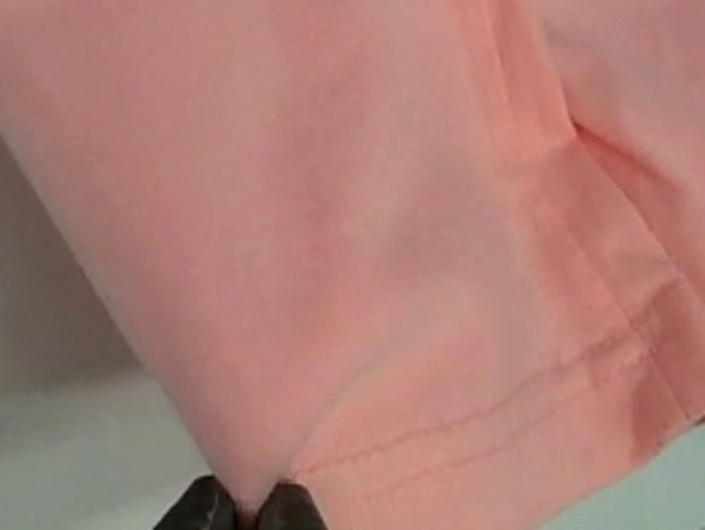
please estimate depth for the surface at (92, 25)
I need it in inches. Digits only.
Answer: 7.2
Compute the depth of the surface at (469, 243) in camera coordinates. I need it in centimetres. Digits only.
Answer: 21.4
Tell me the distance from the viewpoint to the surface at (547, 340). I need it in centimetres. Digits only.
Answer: 21.4
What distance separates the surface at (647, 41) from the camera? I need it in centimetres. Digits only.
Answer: 26.0
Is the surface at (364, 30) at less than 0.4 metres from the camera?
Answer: yes
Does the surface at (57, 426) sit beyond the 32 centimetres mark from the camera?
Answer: no
